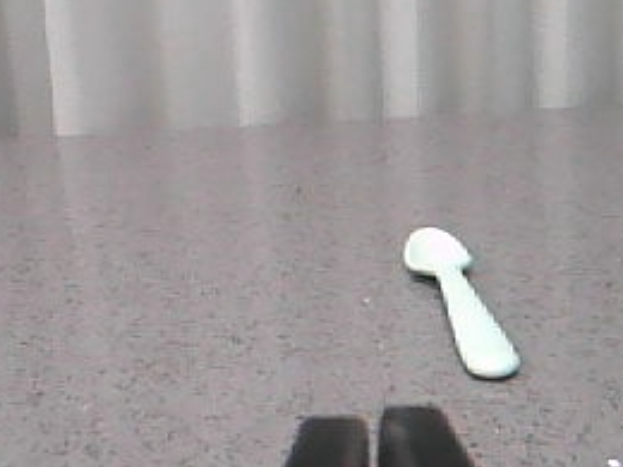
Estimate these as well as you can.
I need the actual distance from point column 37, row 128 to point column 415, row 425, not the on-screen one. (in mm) 889
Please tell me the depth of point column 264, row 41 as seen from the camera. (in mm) 924
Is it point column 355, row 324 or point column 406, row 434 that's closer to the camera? point column 406, row 434
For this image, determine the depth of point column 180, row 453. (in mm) 429
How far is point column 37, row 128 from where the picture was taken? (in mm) 964
